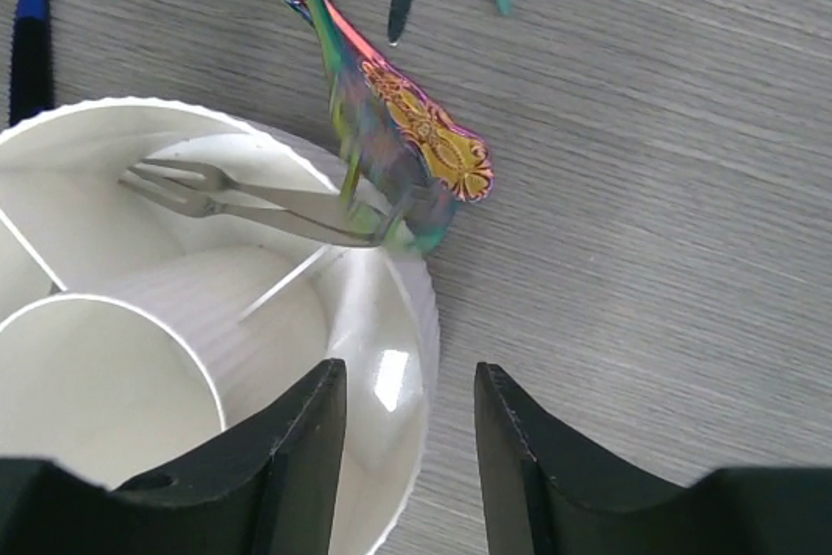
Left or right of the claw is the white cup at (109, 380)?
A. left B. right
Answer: A.
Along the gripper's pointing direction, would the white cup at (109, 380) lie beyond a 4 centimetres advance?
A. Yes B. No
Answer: B.
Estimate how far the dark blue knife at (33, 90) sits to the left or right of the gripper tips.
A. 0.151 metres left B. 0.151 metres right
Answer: A.
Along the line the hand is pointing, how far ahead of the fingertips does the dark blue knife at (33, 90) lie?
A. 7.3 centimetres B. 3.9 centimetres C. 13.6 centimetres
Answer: C.
